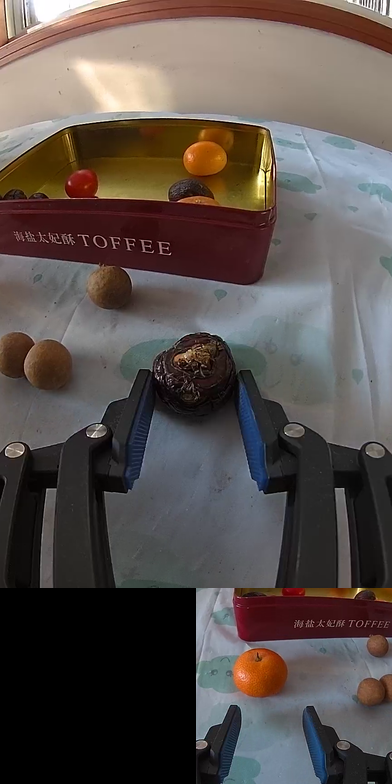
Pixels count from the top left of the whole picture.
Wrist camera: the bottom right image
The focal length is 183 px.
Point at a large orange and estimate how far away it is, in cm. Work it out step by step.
Location: (260, 673)
Edges: (232, 672), (287, 672)
Apparent span = 287 - 232 = 55 px
True span: about 4.2 cm
Depth = focal length * true span / apparent span = 183 * 4.2 / 55 = 14.0 cm
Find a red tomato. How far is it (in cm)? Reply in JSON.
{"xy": [293, 589], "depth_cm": 22.8}
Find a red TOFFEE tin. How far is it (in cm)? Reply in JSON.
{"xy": [325, 623], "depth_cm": 18.1}
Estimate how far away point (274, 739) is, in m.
0.124
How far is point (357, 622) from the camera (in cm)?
18.2
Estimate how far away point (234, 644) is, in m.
0.190
